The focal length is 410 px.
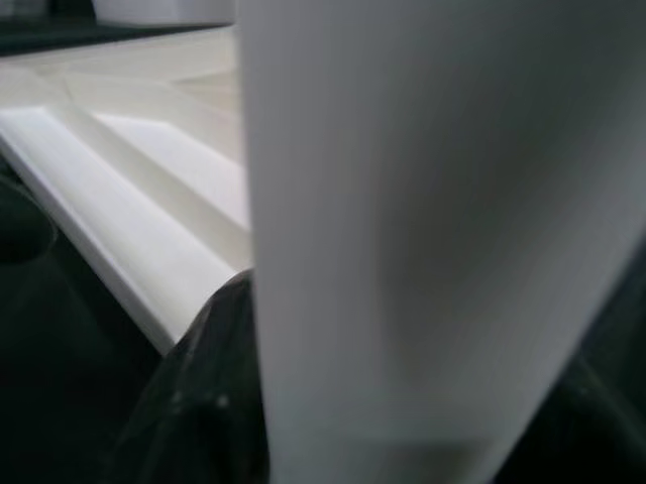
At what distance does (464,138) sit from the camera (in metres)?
0.046

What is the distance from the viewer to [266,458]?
0.201ft

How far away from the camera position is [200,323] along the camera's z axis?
64mm

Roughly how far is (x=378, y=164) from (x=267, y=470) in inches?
1.93

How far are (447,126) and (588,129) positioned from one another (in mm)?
18

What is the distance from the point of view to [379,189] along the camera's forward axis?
0.163ft

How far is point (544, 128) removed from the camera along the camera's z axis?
4.7cm

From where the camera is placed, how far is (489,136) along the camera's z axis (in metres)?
0.046

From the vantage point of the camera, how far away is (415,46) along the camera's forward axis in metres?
0.042

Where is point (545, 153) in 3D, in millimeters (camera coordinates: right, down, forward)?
(27, -10, 48)

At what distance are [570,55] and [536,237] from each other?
0.023 meters

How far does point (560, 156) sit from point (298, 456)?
0.055 metres

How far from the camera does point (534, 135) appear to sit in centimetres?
4.7

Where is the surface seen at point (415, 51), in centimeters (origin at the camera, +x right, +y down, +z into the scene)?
(1.0, -2.0, 4.3)

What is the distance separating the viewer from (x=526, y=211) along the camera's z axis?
52mm

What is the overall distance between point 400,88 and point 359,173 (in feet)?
0.035

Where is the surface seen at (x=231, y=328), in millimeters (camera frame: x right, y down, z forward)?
(-14, 14, 63)
